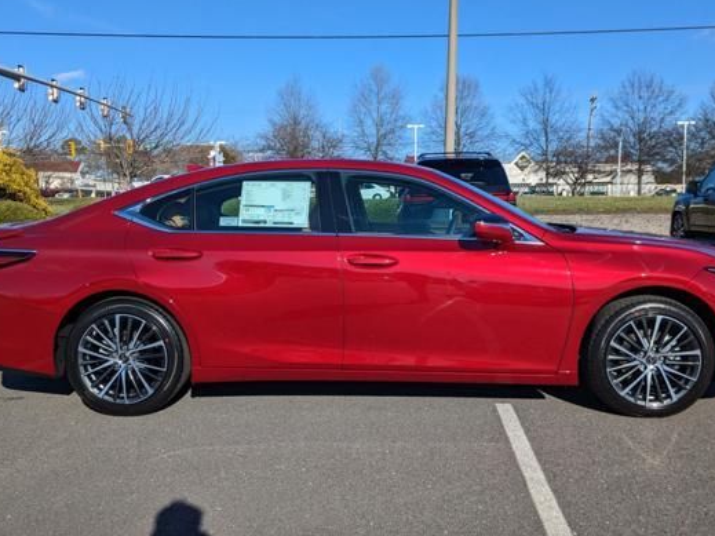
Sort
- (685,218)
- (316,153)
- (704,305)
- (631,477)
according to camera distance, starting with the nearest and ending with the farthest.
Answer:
(631,477)
(704,305)
(685,218)
(316,153)

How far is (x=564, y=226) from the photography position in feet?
14.3

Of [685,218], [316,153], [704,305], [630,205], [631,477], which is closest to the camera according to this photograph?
[631,477]

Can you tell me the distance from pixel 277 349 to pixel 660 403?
7.82 ft

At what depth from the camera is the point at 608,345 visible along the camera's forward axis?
3.73 meters

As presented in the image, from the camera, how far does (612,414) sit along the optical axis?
3.96m

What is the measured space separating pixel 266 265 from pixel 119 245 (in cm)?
94

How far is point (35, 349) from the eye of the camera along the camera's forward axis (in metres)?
4.00

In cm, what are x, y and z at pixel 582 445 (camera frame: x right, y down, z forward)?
(127, 100, 353)

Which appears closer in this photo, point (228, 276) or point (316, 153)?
point (228, 276)

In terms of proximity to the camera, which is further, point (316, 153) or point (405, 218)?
point (316, 153)

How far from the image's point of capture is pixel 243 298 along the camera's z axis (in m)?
3.82

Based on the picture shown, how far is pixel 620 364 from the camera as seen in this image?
12.4 feet

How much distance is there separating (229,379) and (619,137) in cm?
4775

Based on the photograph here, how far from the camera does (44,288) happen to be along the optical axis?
3.93 meters

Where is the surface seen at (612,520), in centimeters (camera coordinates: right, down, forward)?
(113, 112, 279)

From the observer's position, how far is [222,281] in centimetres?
383

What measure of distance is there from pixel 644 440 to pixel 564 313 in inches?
33.2

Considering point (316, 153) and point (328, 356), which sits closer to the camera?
point (328, 356)

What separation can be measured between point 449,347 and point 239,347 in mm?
1287

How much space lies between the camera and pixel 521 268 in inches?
146

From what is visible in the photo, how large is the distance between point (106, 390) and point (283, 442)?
123 cm

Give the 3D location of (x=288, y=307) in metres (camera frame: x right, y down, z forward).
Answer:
(-0.41, 0.24, 3.80)
